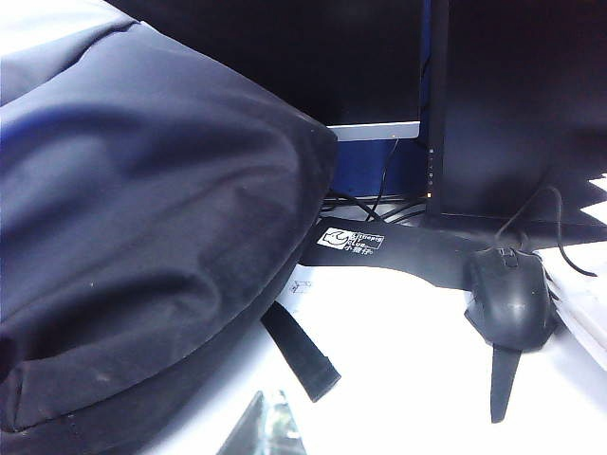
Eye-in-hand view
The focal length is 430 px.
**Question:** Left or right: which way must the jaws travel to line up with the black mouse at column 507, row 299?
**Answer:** Right

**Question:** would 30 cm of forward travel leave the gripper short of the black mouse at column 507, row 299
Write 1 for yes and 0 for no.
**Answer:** 0

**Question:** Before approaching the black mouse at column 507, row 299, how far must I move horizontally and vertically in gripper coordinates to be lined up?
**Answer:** Right by 16.8 cm, then down by 15.5 cm

